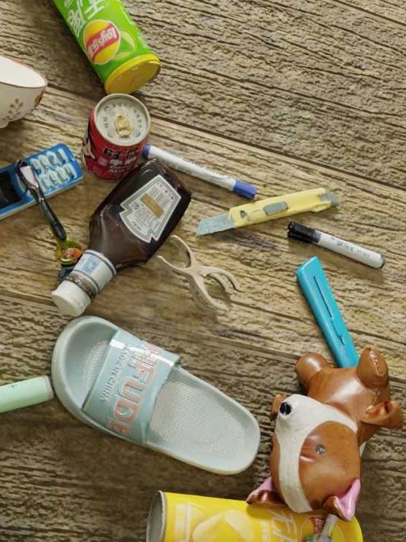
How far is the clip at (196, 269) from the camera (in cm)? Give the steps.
Edge pixels: (154, 257), (228, 309)
True span parallel to the image plane ≈ 10.2 cm
Apparent span = √((228 - 154)² + (309 - 257)²) = 90 px
Focal length ≈ 690 px
Distance = focal length · true span / apparent span = 690 · 10.2 / 90 = 78.2 cm
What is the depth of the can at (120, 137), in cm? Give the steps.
Edge pixels: (116, 93), (116, 180)
True span parallel to the image plane ≈ 9.5 cm
Apparent span = 180 - 93 = 87 px
Distance = focal length · true span / apparent span = 690 · 9.5 / 87 = 75.3 cm
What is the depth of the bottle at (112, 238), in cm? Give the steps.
Edge pixels: (175, 174), (61, 309)
True span parallel to the image plane ≈ 19.1 cm
Apparent span = √((175 - 61)² + (309 - 174)²) = 177 px
Distance = focal length · true span / apparent span = 690 · 19.1 / 177 = 74.5 cm
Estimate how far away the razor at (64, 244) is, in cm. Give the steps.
Edge pixels: (22, 159), (68, 274)
True span parallel to the image plane ≈ 13.1 cm
Apparent span = √((68 - 22)² + (274 - 159)²) = 124 px
Distance = focal length · true span / apparent span = 690 · 13.1 / 124 = 72.9 cm
